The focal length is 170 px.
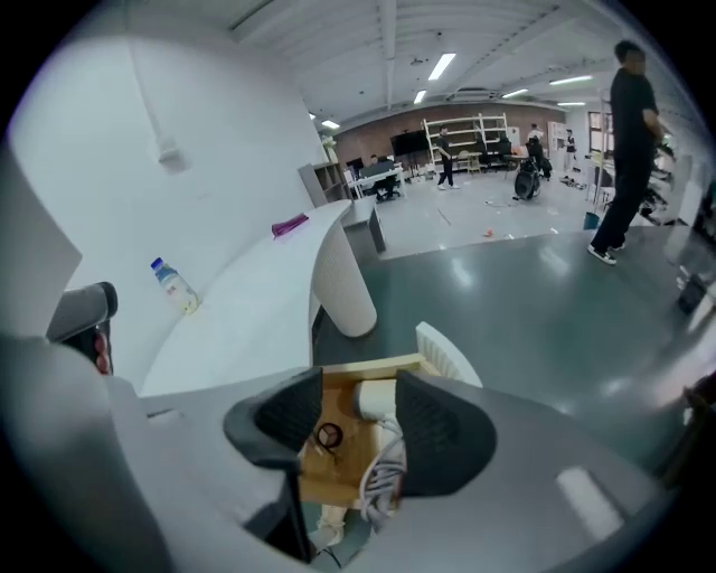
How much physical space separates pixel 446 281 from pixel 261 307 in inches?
48.52

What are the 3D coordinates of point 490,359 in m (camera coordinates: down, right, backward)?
(0.379, 0.661, -0.697)

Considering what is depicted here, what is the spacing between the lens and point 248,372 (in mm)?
183

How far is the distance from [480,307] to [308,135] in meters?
2.297

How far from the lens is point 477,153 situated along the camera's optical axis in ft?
12.086

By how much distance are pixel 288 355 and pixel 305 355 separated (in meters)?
0.027

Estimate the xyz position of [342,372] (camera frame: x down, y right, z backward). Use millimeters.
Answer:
(156, -33, -284)

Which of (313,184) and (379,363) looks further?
(313,184)

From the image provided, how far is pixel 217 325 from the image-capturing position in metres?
0.295

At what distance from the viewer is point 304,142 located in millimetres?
1382

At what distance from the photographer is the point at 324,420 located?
0.307 m

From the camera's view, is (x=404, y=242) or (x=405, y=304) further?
(x=404, y=242)

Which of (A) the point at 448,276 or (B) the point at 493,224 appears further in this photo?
(B) the point at 493,224

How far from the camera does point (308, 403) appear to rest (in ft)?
0.251

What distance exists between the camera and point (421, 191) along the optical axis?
3959 mm

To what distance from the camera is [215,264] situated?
58.3 centimetres

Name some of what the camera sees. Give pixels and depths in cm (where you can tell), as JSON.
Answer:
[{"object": "person", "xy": [621, 146]}, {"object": "pale hair dryer", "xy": [375, 400], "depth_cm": 25.6}]

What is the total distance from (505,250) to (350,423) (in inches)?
69.79
